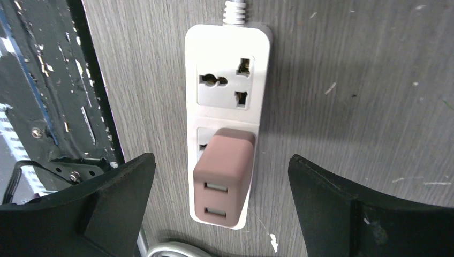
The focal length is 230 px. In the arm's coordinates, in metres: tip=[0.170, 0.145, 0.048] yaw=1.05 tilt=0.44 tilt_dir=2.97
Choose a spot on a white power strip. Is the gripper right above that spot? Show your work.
White power strip: pixel (227, 49)
Where the gripper would land: (219, 159)
Gap right in the picture ≈ 0.004 m
Gap up in the picture ≈ 0.066 m
Picture right, in the arm's axes = (cos(yaw), sin(yaw)) = (cos(1.05), sin(1.05)) = (0.498, 0.867)
Picture up, in the arm's axes = (-sin(yaw), cos(yaw)) = (-0.867, 0.498)
Move = gap right · picture right + gap up · picture up = 0.004 · (0.498, 0.867) + 0.066 · (-0.867, 0.498) = (-0.055, 0.036) m
Target = tip + move = (0.170, 0.145) + (-0.055, 0.036) = (0.115, 0.181) m
Length of the move = √((-0.055)² + 0.036²) = 0.066 m
Lined up (within 0.02 m)? 0.066 ≥ 0.02, so no
